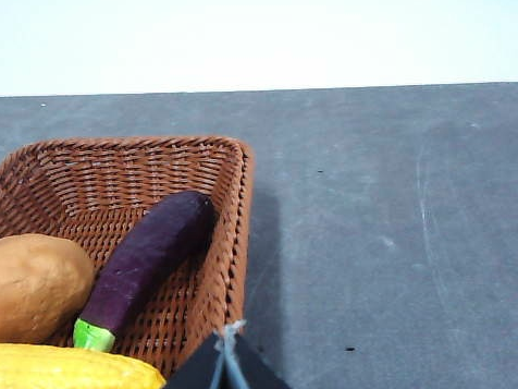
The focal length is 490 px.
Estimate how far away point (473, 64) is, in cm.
67.5
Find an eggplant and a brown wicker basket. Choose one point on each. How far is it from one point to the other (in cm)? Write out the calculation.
Eggplant: at (176, 227), depth ≈ 32.8 cm
Brown wicker basket: at (83, 190), depth ≈ 41.4 cm
Offset in the image plane ≈ 9.5 cm
Depth offset = 41.4 - 32.8 = 8.6 cm
Straight-line distance = √(offset in the image plane² + depth offset²) = √(9.5² + 8.6²) = 12.8 cm
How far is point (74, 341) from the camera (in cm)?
26.2
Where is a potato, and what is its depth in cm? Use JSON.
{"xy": [10, 288], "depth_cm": 25.1}
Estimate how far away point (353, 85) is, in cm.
70.2
